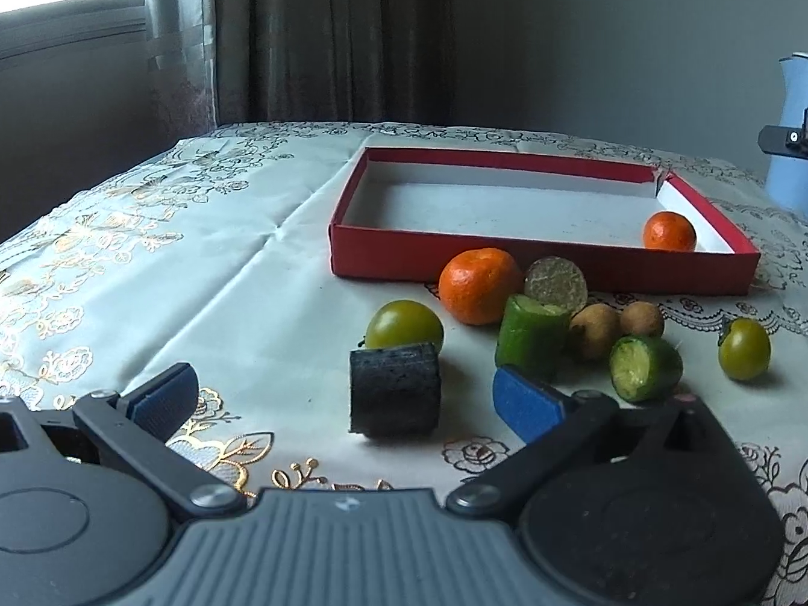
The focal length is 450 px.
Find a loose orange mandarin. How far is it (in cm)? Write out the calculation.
Position in the image: (480, 286)
Endpoints: (454, 318), (502, 250)
Size in the image = √((502 - 454)² + (318 - 250)²) = 83 px
True size ≈ 4.4 cm
Distance from the camera = focal length · true size / size in the image = 450 · 4.4 / 83 = 23.9 cm
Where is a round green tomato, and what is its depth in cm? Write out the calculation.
Position in the image: (405, 325)
Endpoints: (369, 322), (443, 328)
Size in the image = √((443 - 369)² + (328 - 322)²) = 74 px
True size ≈ 3.3 cm
Distance from the camera = focal length · true size / size in the image = 450 · 3.3 / 74 = 20.1 cm
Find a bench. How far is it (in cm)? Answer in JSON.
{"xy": [119, 268], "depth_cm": 30.0}
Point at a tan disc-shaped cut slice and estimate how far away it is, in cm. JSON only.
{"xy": [557, 284], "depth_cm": 21.0}
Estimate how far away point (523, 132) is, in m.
0.649
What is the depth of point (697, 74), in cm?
84.6
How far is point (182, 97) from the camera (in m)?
0.775
